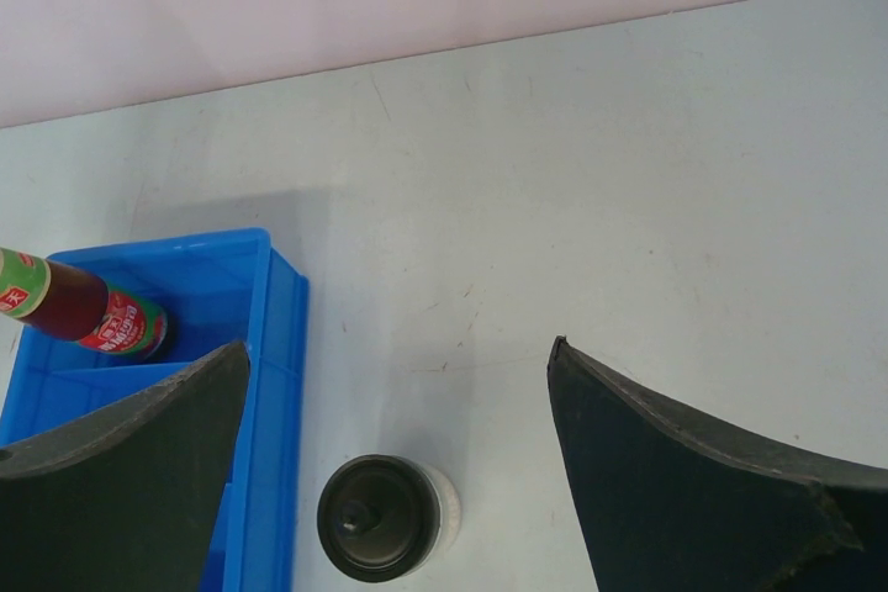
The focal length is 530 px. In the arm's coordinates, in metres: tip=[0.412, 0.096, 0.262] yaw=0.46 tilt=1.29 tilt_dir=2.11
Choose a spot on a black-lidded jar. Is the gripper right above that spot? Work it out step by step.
Black-lidded jar: at (387, 506)
Going straight down, the gripper lands at: (483, 452)
Gap right in the image ≈ -0.038 m
Gap up in the image ≈ -0.037 m
Image right, in the arm's axes = (cos(yaw), sin(yaw)) = (cos(0.46), sin(0.46)) = (0.896, 0.444)
Image up, in the arm's axes = (-sin(yaw), cos(yaw)) = (-0.444, 0.896)
Move = gap right × image right + gap up × image up = -0.038 × (0.896, 0.444) + (-0.037) × (-0.444, 0.896) = (-0.018, -0.050) m
New position = tip + move = (0.412, 0.096) + (-0.018, -0.050) = (0.394, 0.046) m
Length of the move = √((-0.018)² + (-0.050)²) = 0.053 m
Lined up (within 0.02 m)? 0.053 ≥ 0.02, so no
